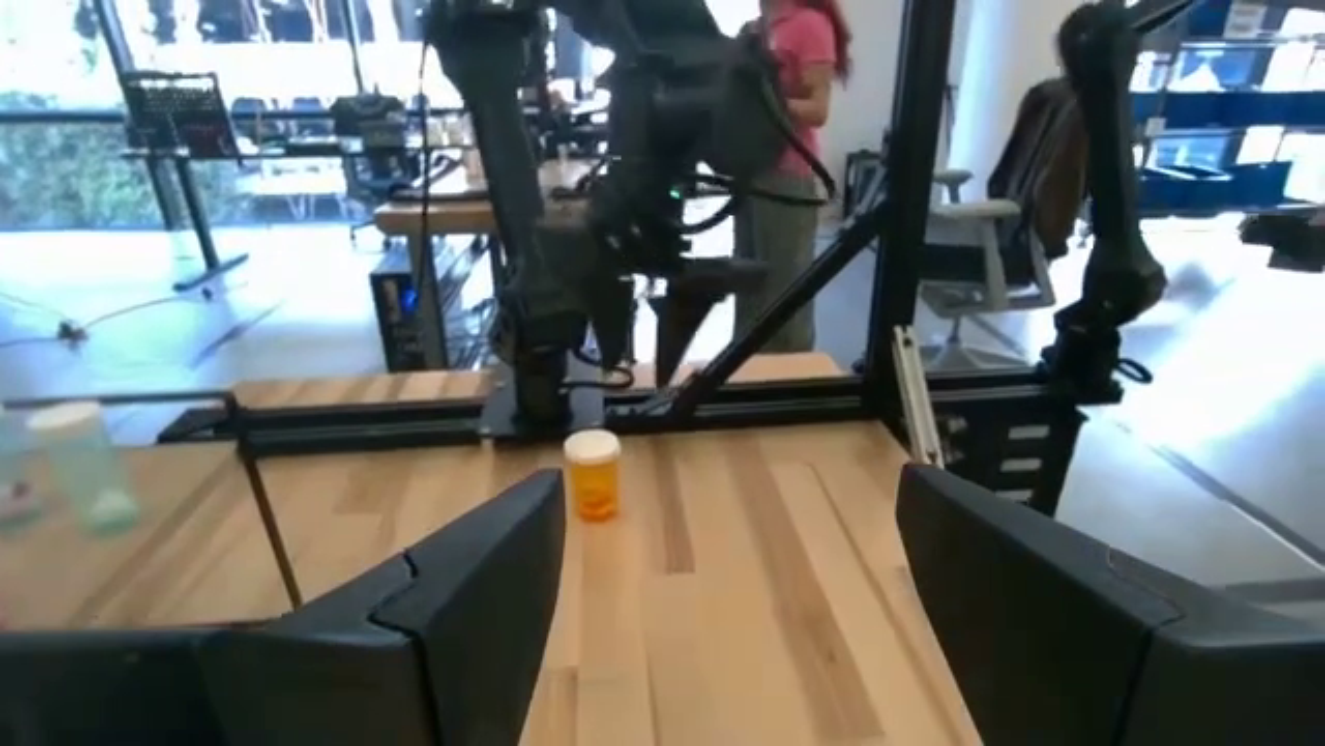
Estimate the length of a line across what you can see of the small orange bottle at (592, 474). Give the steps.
Actual size ≈ 7.7 cm
Edges: (592, 429), (592, 521)
Size in the image = 521 − 429 = 92 px
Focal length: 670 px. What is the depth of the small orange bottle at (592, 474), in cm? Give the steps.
Distance = focal length × actual size ÷ size in the image = 670 × 7.7 ÷ 92 = 56.1 cm
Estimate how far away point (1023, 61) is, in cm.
314.0
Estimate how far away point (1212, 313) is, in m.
3.387
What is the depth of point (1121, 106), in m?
0.644
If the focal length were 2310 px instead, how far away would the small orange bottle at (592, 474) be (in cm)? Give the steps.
Distance = focal length × actual size ÷ size in the image = 2310 × 7.7 ÷ 92 = 193.3 cm
